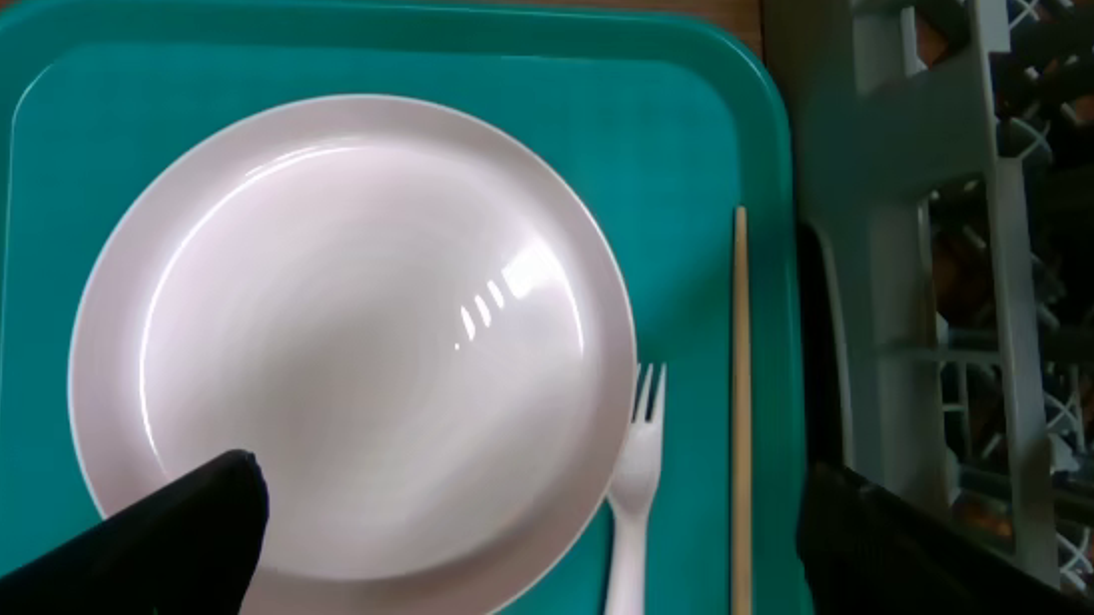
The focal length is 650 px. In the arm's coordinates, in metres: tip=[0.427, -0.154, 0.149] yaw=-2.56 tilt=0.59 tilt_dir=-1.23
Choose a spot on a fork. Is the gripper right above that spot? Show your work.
Fork: pixel (633, 488)
Spot straight below the gripper: (469, 394)
Gap right in the image ~ 0.061 m
Gap up in the image ~ -0.034 m
Image right, in the arm's axes = (cos(yaw), sin(yaw)) = (cos(-2.56), sin(-2.56)) = (-0.836, -0.549)
Image up, in the arm's axes = (-sin(yaw), cos(yaw)) = (0.549, -0.836)
Move = gap right * image right + gap up * image up = 0.061 * (-0.836, -0.549) + (-0.034) * (0.549, -0.836) = (-0.070, -0.005) m
New position = tip + move = (0.427, -0.154) + (-0.070, -0.005) = (0.357, -0.159) m
Distance to move = sqrt((-0.070)**2 + (-0.005)**2) = 0.070 m
Lined up (within 0.02 m)? 0.070 >= 0.02, so no
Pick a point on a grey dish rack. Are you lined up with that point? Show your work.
Grey dish rack: pixel (979, 398)
Spot straight below the gripper: (469, 394)
Gap right in the image ~ 0.202 m
Gap up in the image ~ -0.002 m
Image right, in the arm's axes = (cos(yaw), sin(yaw)) = (cos(-2.56), sin(-2.56)) = (-0.836, -0.549)
Image up, in the arm's axes = (-sin(yaw), cos(yaw)) = (0.549, -0.836)
Move = gap right * image right + gap up * image up = 0.202 * (-0.836, -0.549) + (-0.002) * (0.549, -0.836) = (-0.170, -0.109) m
New position = tip + move = (0.427, -0.154) + (-0.170, -0.109) = (0.257, -0.263) m
Distance to move = sqrt((-0.170)**2 + (-0.109)**2) = 0.202 m
Lined up (within 0.02 m)? 0.202 >= 0.02, so no
